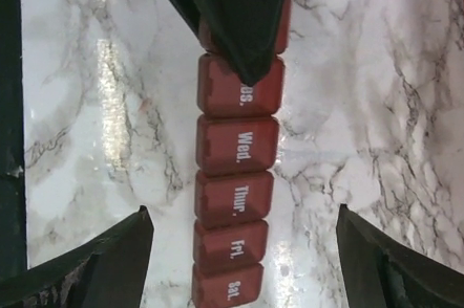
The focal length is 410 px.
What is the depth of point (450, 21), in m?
0.34
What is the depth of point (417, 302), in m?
0.08
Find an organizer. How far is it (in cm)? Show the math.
Position in the image: (234, 189)
Edge pixels: (196, 150), (275, 158)
Span in pixels = sqrt((275 - 196)^2 + (158 - 150)^2) = 79 px
True span: about 4.1 cm
Depth = focal length * true span / span in pixels = 410 * 4.1 / 79 = 21.3 cm
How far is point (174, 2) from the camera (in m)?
0.18
